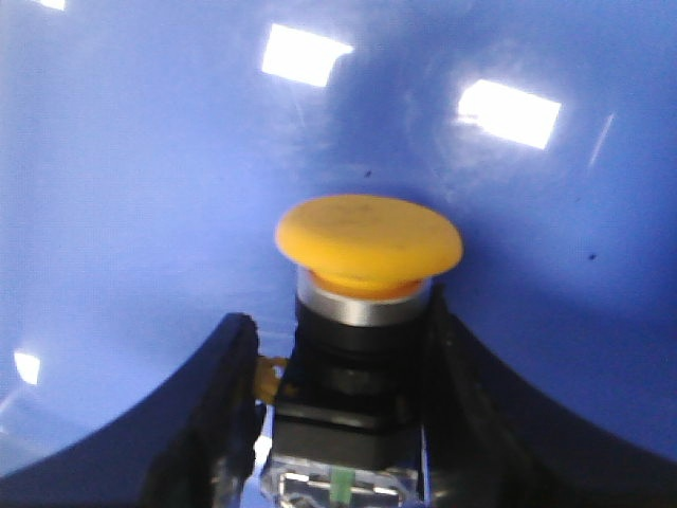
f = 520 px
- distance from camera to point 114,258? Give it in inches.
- around 6.1 inches
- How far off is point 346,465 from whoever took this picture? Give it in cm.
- around 11.0 centimetres
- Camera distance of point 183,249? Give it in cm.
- around 15.1 centimetres
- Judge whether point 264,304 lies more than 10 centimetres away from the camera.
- yep
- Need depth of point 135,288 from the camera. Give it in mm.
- around 156 millimetres
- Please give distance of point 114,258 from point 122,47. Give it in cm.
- around 6.0 centimetres
